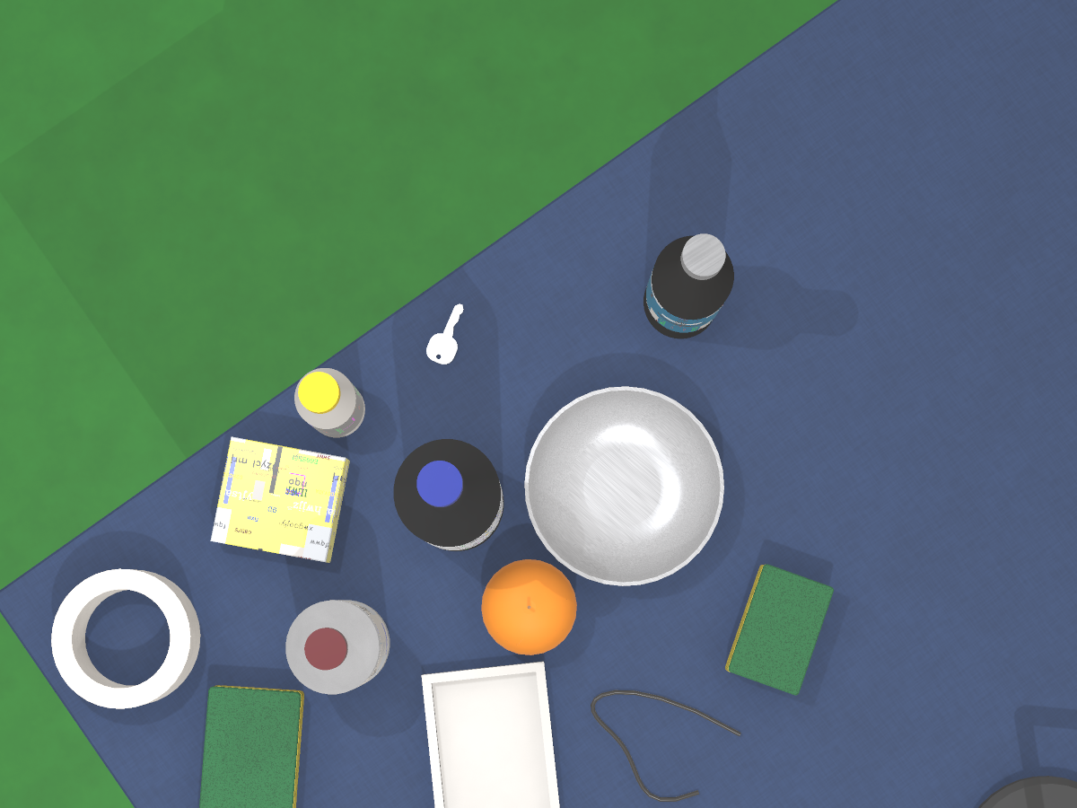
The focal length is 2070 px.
For a two-finger grasp, how wide is the roll of tape? Tell me briefly. -> 0.4 feet, roughly.
Okay, the bottle seen at 449,495 versus the key: which one's closer to the camera? Answer in a sentence. -> The bottle is in front.
